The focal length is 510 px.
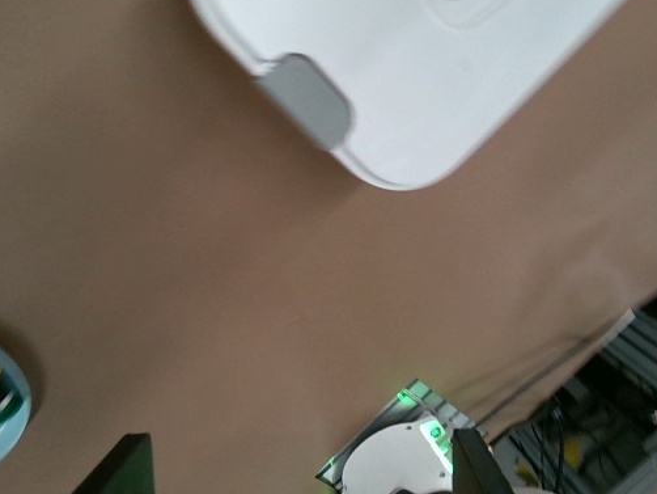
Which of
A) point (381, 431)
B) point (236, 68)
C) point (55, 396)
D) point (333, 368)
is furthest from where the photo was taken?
point (381, 431)

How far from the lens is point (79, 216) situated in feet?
1.46

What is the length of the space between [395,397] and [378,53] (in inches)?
19.49

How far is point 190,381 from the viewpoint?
55.9 centimetres

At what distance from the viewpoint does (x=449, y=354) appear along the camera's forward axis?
2.231ft

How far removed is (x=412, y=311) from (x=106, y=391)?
0.35m

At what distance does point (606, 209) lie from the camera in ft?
2.17

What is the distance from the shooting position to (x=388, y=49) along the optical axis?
12.33 inches

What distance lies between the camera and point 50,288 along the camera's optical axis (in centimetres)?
46.3

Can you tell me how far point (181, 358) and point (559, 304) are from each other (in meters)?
0.52

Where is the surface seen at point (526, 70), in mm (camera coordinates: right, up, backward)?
(139, 124, -351)

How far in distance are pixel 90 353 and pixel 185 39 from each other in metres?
0.31

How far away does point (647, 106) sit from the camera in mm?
609

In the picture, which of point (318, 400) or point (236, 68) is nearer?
point (236, 68)

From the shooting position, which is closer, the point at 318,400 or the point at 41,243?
the point at 41,243

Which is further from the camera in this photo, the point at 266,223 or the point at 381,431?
the point at 381,431

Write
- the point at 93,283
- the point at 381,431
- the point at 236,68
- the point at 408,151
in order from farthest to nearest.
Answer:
the point at 381,431 → the point at 93,283 → the point at 236,68 → the point at 408,151

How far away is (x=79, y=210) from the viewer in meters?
0.44

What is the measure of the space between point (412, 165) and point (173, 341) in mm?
321

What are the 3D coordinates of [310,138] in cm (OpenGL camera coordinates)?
(-1.1, 6.9, -32.3)

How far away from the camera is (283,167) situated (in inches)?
19.16

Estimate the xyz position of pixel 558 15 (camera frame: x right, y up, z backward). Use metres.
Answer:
(0.156, 0.158, -0.340)

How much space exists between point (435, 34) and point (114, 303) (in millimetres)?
373
